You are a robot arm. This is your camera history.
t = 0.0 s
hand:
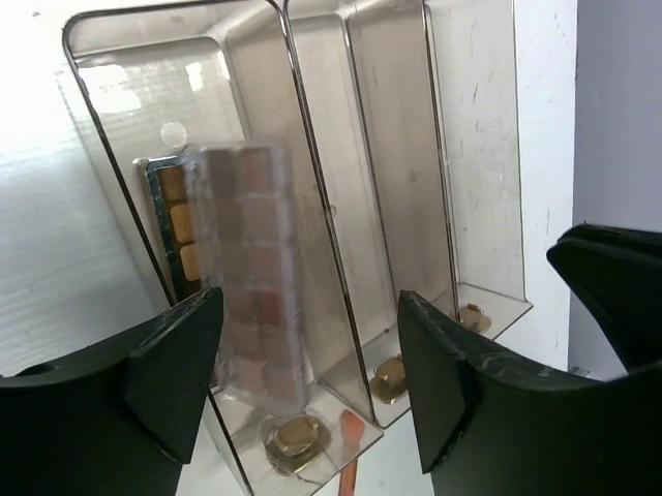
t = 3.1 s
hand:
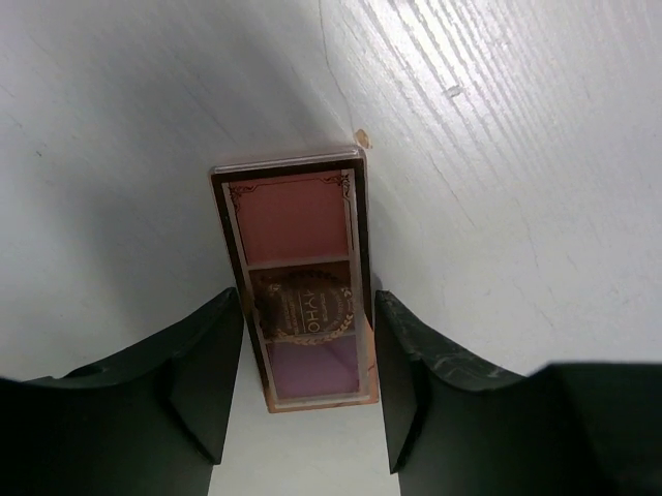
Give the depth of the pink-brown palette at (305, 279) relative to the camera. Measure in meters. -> ~0.140 metres
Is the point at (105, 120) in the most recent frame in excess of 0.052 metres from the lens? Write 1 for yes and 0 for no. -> 1
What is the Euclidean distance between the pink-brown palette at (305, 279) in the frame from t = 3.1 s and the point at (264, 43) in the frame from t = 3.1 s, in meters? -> ~0.073 metres
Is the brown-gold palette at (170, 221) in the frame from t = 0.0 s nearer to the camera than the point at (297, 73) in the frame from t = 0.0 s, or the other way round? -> The point at (297, 73) in the frame from t = 0.0 s
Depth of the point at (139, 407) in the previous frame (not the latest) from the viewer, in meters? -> ~0.084 metres
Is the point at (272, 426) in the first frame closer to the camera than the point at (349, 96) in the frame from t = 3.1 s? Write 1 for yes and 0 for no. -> 0
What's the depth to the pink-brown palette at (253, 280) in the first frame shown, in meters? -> ~0.194 metres
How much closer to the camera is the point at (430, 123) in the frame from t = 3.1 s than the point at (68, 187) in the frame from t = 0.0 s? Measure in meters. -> 0.055 metres
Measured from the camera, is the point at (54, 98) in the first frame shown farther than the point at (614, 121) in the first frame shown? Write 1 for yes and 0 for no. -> 0
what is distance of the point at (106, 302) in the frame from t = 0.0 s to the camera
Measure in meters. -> ~0.195 metres
